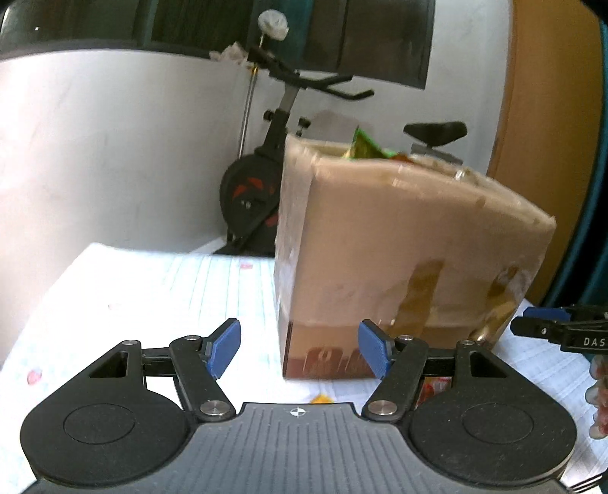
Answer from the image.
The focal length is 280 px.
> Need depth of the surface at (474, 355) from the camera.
0.079 meters
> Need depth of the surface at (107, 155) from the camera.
0.786 meters
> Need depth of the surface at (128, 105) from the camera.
0.777 meters
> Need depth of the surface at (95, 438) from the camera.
0.040 meters
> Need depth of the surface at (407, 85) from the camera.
1.065 meters
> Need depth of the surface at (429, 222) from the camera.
0.202 meters
